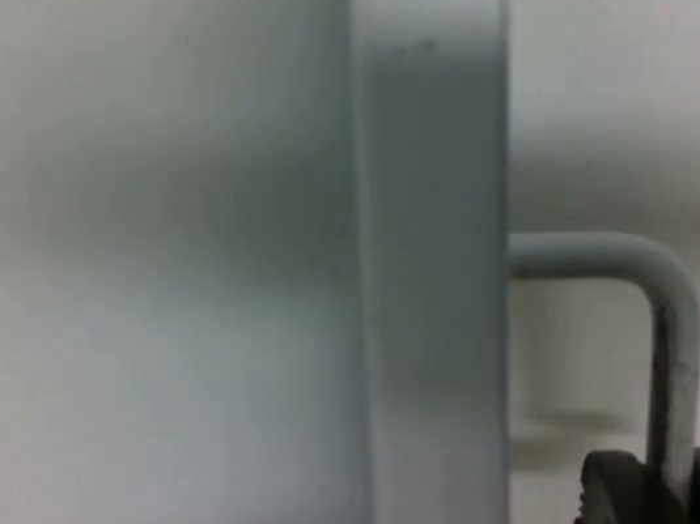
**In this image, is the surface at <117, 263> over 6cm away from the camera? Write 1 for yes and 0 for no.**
1

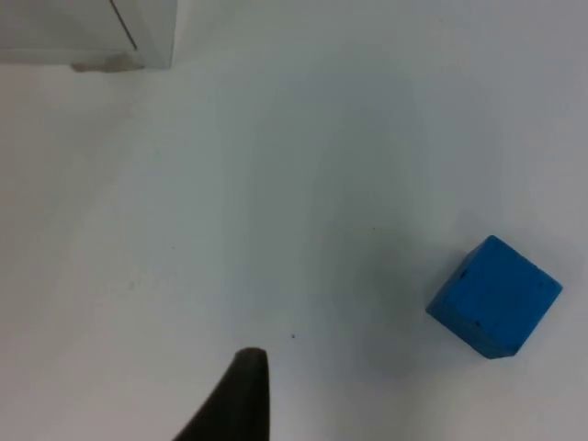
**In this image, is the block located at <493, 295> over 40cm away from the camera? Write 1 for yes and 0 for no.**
0

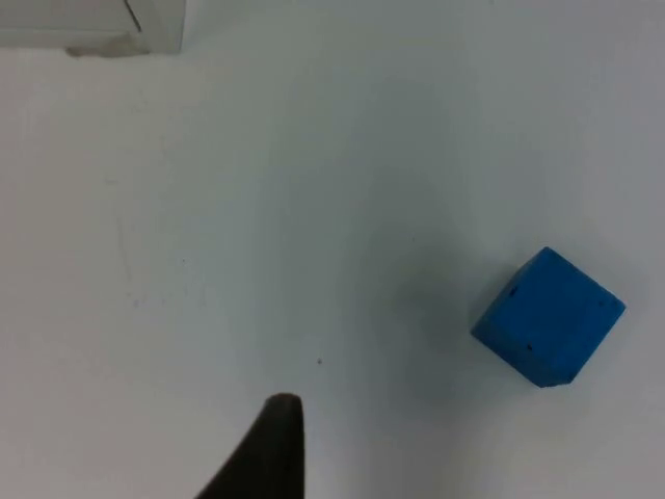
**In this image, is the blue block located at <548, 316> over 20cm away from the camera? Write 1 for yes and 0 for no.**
1

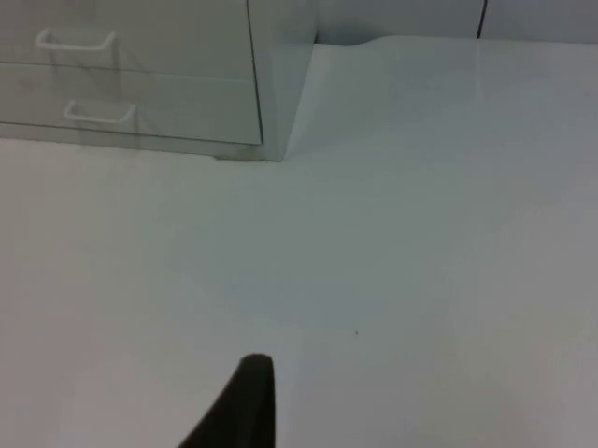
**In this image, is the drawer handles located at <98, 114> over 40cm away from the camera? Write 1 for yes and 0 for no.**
1

